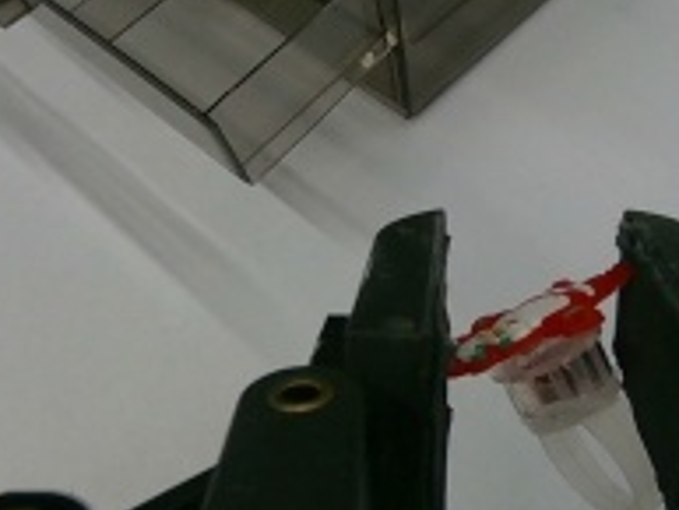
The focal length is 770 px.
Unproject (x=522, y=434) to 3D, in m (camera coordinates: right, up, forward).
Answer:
(0.051, -0.050, 0.209)

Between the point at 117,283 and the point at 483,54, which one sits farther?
the point at 483,54

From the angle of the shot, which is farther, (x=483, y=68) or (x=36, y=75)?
(x=36, y=75)

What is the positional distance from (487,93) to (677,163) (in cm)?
7.2

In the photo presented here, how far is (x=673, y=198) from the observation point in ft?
0.776

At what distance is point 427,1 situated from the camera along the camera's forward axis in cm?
23.0

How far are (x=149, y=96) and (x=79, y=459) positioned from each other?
103mm

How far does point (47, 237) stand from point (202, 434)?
9.0 cm

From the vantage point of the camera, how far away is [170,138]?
282 mm

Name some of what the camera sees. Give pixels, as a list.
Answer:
- red-and-white plastic ring (554,349)

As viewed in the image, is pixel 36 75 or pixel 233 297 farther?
pixel 36 75

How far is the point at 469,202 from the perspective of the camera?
0.816 ft

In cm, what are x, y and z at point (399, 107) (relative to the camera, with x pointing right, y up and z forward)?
(2.2, 5.2, 26.7)

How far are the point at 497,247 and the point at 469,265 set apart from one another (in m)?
0.011

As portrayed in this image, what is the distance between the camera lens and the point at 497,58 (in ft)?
0.907

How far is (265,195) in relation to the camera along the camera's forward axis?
264mm

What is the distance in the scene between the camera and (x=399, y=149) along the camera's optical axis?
0.264 metres

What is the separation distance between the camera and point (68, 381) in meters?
0.242
